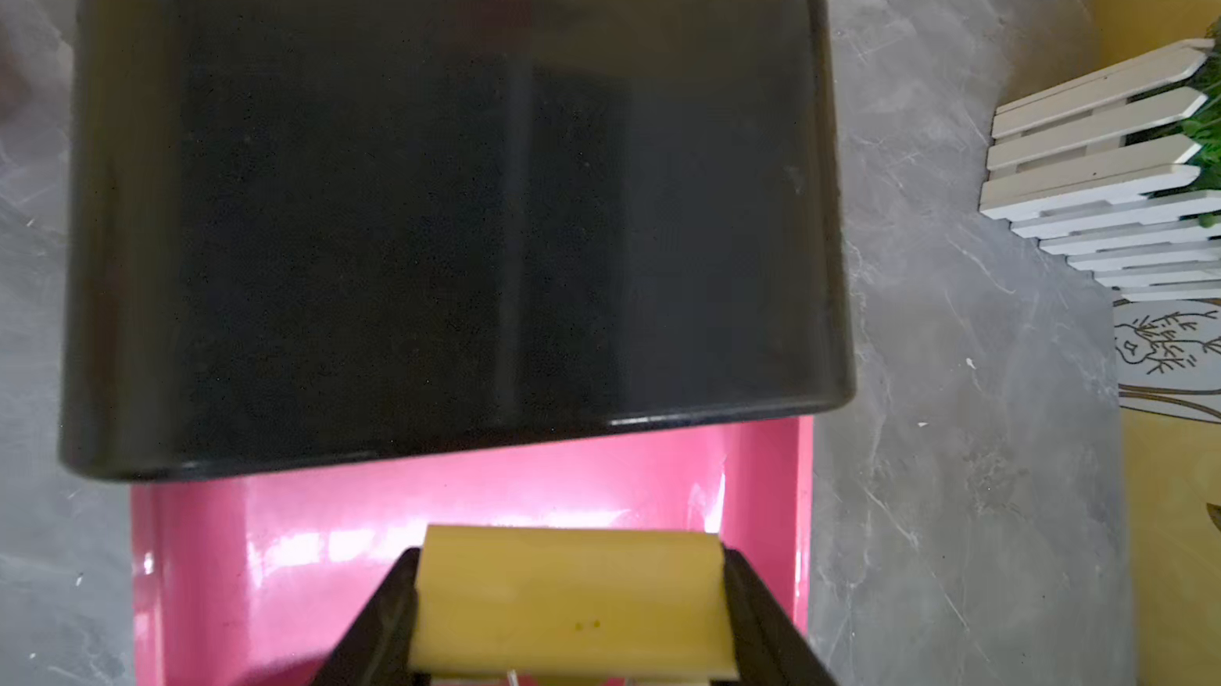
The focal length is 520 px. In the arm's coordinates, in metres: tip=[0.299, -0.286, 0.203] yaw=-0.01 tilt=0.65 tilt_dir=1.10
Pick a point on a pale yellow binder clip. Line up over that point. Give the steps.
Pale yellow binder clip: at (573, 607)
Where the gripper would land: (559, 577)
Gap right in the image ~ -0.005 m, after correcting for the viewing angle (in raw pixels, the point is right of the landing spot)
Gap up in the image ~ 0.005 m, after correcting for the viewing angle (in raw pixels, the point is below the landing spot)
Image right, in the arm's axes = (cos(yaw), sin(yaw)) = (cos(-0.01), sin(-0.01)) = (1.000, -0.010)
Image up, in the arm's axes = (-sin(yaw), cos(yaw)) = (0.010, 1.000)
Move = gap right * image right + gap up * image up = -0.005 * (1.000, -0.010) + 0.005 * (0.010, 1.000) = (-0.005, 0.005) m
New position = tip + move = (0.299, -0.286) + (-0.005, 0.005) = (0.294, -0.281) m
Length of the move = sqrt((-0.005)**2 + 0.005**2) = 0.007 m
Already lined up (within 0.02 m)? 0.007 < 0.02, so yes
